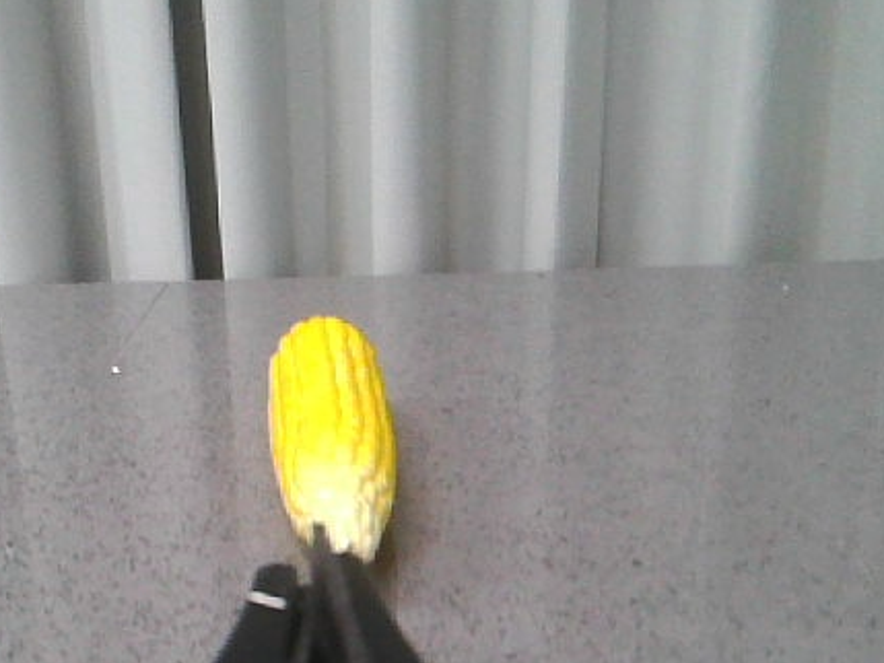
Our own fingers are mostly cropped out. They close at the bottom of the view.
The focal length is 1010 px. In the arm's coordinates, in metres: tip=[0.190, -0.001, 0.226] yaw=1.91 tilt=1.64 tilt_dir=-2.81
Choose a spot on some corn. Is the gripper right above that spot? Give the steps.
Corn: pixel (332, 431)
Where the gripper would land: below the image
Offset right in the image ~ 0.003 m
Offset up in the image ~ 0.237 m
Image right, in the arm's axes = (cos(yaw), sin(yaw)) = (cos(1.91), sin(1.91)) = (-0.333, 0.943)
Image up, in the arm's axes = (-sin(yaw), cos(yaw)) = (-0.943, -0.333)
Move = offset right * image right + offset up * image up = 0.003 * (-0.333, 0.943) + 0.237 * (-0.943, -0.333) = (-0.224, -0.076) m
Goal = tip + move = (0.190, -0.001) + (-0.224, -0.076) = (-0.034, -0.077) m
Length of the move = sqrt((-0.224)**2 + (-0.076)**2) = 0.237 m
Lined up (within 0.02 m)? 0.237 >= 0.02, so no
